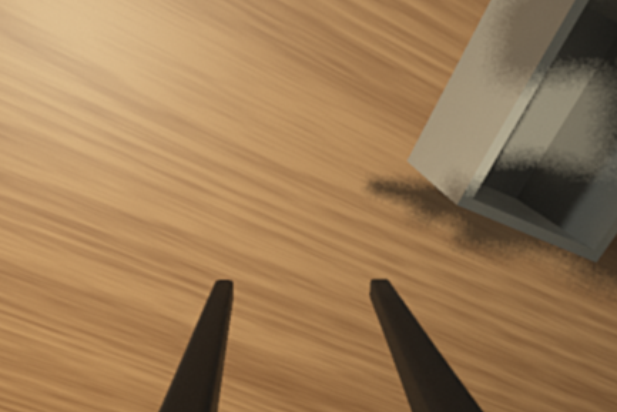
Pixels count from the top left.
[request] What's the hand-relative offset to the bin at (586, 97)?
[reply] 19.3 cm right; 4.4 cm up; 17.3 cm forward
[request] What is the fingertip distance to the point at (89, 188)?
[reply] 21.9 cm
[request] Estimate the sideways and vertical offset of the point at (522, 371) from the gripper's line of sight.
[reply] 19.7 cm right; 17.9 cm down
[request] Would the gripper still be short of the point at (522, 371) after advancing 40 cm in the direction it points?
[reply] No
